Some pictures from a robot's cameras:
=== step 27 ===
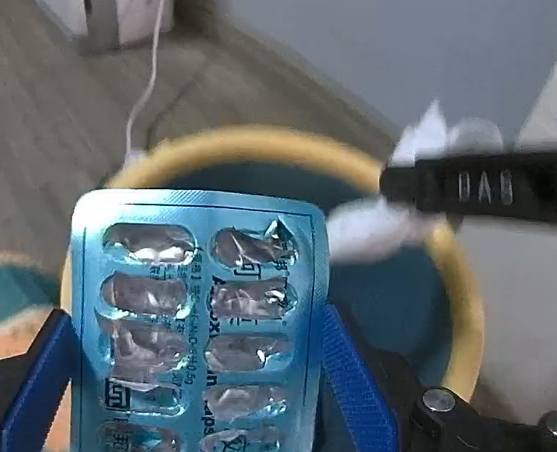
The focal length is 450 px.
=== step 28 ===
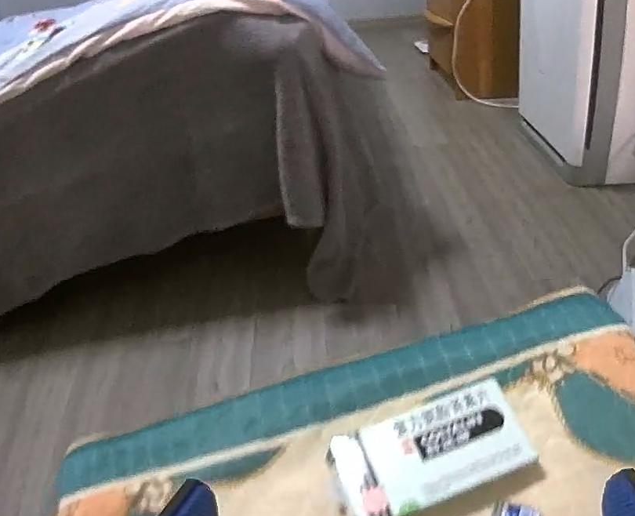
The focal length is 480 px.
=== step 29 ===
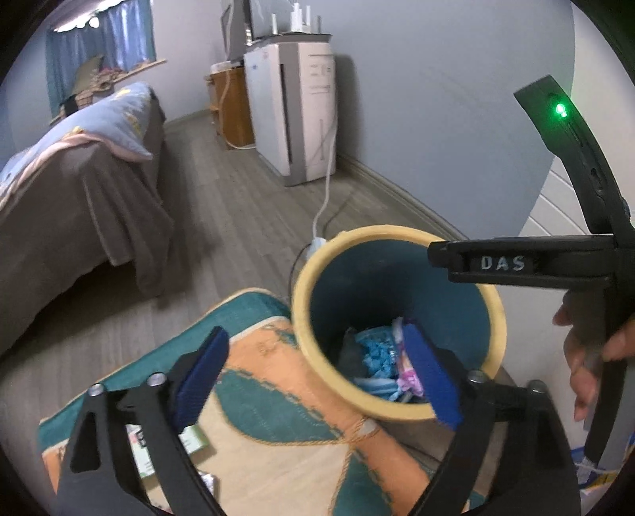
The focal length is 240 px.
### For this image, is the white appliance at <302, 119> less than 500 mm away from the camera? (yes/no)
No

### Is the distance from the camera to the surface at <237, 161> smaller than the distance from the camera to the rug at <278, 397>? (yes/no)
No

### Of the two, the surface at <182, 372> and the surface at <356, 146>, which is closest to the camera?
The surface at <182, 372>

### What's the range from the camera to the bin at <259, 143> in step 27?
329 mm

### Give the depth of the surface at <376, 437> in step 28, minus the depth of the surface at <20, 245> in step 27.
-221 mm

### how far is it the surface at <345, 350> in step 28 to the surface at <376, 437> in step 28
409 mm

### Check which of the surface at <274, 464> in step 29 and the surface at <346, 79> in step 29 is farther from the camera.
The surface at <346, 79> in step 29

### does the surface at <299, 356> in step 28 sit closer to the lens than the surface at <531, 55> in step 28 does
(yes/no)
Yes

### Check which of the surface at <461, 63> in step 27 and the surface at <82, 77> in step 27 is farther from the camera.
The surface at <82, 77> in step 27

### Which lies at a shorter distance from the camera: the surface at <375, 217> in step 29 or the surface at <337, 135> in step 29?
The surface at <375, 217> in step 29

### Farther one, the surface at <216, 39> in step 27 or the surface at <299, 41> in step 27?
The surface at <216, 39> in step 27

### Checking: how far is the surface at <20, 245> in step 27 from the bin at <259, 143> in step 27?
394 mm

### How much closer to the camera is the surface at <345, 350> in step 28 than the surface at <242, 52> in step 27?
138 mm

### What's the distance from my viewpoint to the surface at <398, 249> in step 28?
894 mm

